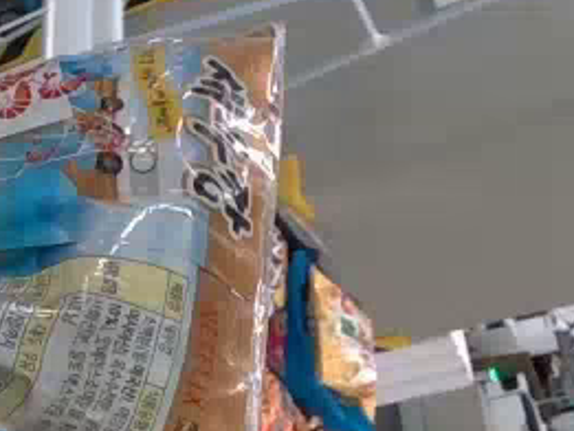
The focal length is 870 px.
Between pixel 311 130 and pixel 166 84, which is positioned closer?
pixel 166 84

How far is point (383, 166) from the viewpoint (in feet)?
5.182

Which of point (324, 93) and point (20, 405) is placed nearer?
point (20, 405)

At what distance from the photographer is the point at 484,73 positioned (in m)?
1.551

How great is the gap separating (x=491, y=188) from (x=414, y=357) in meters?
0.762

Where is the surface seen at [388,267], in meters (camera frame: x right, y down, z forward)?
(0.203, 0.109, 1.820)

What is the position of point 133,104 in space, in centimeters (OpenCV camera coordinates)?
(-3.0, -2.1, 16.8)

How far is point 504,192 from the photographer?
1.651 metres

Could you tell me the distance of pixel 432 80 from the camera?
1586 mm

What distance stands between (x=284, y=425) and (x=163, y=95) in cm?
107.2

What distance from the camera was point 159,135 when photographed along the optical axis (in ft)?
0.539

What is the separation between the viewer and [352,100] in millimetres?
1636

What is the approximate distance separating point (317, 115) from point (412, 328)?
0.644 metres

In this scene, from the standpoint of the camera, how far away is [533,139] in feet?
5.046

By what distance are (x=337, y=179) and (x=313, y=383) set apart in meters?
0.450

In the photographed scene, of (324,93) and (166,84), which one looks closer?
(166,84)

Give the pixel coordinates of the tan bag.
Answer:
(221, 324)

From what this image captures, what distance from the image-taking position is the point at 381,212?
1669 mm
